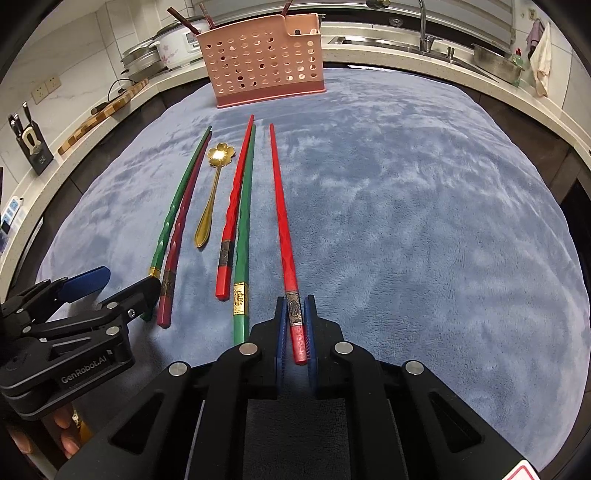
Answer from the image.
What's the difference between how far the pink holder at column 264, row 62 is and how far the red chopstick at column 284, row 236 is from the camera in centimetres?
10.8cm.
What's the range from the camera to point column 462, row 362 in centimetres?
9.0cm.
Checking: how far is point column 277, row 255 from my camera right now in centimetres?
14.4cm.
Now find how far point column 462, row 362 is from point column 377, row 172. In centimetres, please.
15.4cm.
Distance of the pink holder at column 264, row 62 relative to point column 481, row 345 in centimetres?
40.3cm.
What's the range from the camera to point column 212, row 326 in centimetres?
12.3cm.
